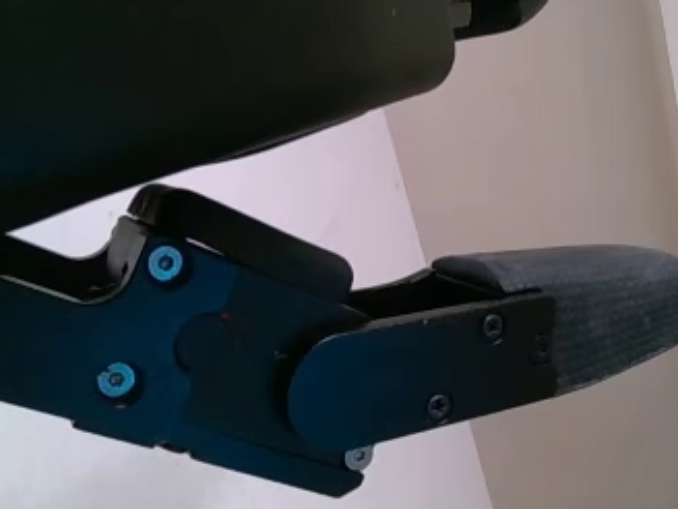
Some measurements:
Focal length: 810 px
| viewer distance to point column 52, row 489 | 230 mm |
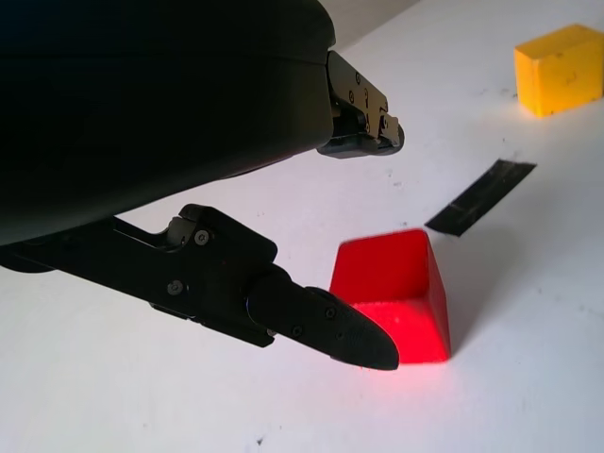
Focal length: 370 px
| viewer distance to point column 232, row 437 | 211 mm |
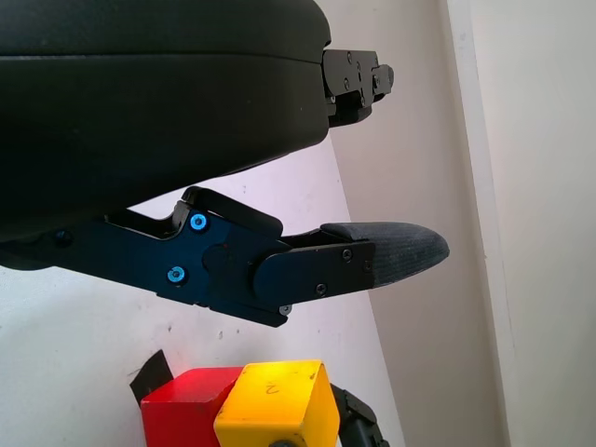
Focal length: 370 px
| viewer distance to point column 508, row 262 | 548 mm |
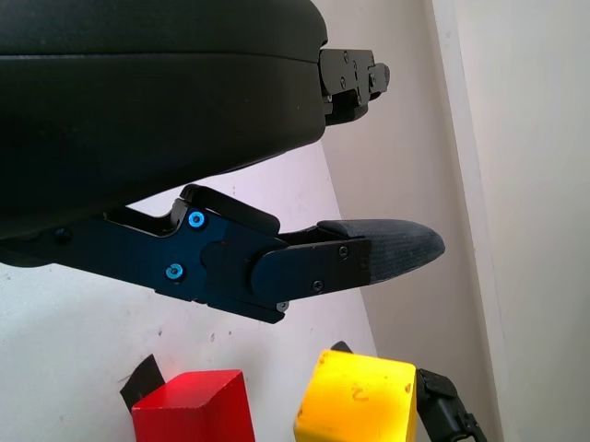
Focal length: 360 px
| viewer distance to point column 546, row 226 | 517 mm |
